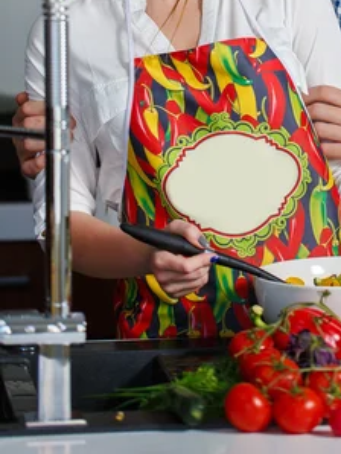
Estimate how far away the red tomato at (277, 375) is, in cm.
288.9
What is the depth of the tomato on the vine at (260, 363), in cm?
292.3
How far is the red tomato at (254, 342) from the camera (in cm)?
296.7
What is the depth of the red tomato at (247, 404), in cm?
286.4
